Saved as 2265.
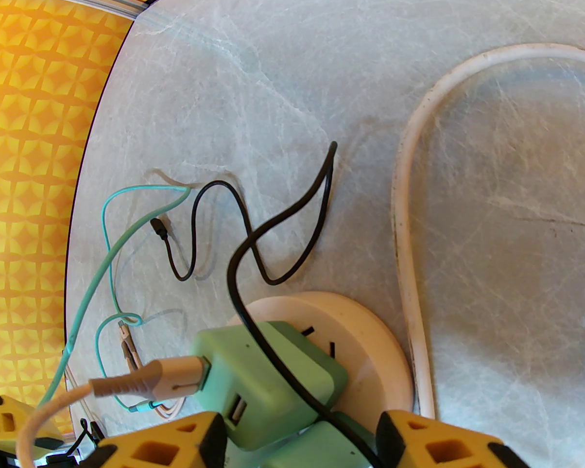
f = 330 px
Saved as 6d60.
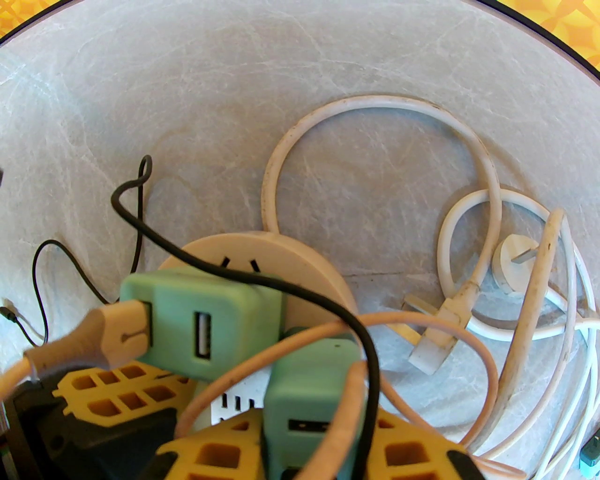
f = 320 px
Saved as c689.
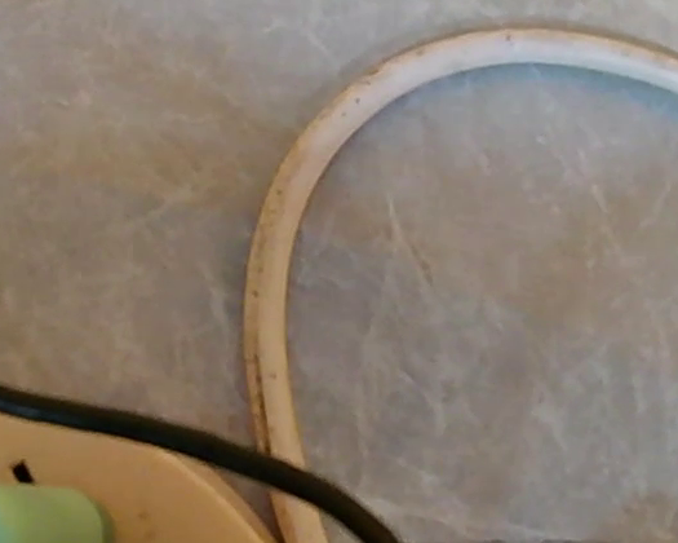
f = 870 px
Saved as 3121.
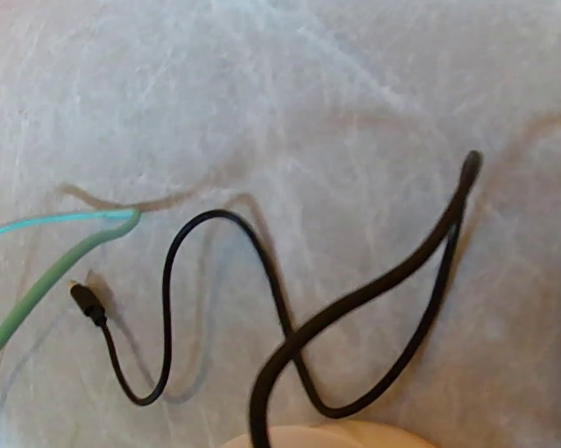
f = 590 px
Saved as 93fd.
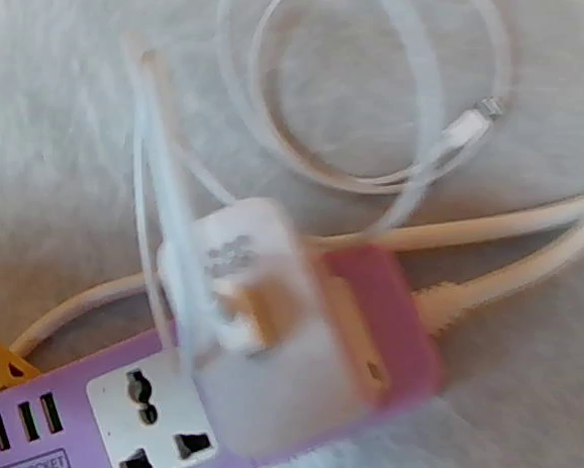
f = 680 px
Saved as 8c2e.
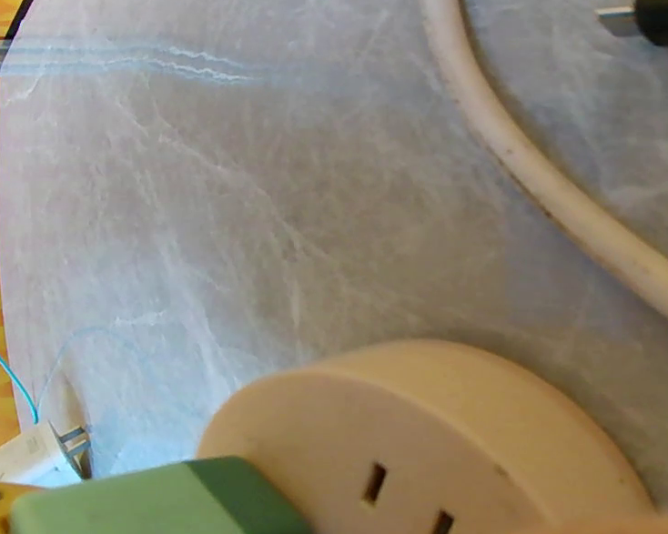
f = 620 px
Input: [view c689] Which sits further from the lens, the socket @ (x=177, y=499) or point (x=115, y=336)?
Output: Point (x=115, y=336).
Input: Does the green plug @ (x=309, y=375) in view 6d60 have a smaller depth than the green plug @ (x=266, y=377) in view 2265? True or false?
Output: True.
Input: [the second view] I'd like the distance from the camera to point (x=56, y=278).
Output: 159 mm.
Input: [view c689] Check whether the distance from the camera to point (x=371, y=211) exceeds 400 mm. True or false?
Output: False.
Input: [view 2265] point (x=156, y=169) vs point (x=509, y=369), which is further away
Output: Point (x=156, y=169).
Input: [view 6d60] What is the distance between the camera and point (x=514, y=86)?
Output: 157 mm.
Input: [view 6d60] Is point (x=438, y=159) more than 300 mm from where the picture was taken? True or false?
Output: False.
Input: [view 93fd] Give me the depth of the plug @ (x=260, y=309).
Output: 137 mm.
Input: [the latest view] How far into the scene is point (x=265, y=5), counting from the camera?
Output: 156 mm.
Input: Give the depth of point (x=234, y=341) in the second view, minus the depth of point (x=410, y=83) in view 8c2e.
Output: -47 mm.
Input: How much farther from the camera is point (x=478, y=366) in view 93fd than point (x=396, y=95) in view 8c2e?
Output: 76 mm.
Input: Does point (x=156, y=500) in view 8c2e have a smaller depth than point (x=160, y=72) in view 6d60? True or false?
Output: True.
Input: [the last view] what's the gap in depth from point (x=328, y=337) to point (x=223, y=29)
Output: 30 mm.
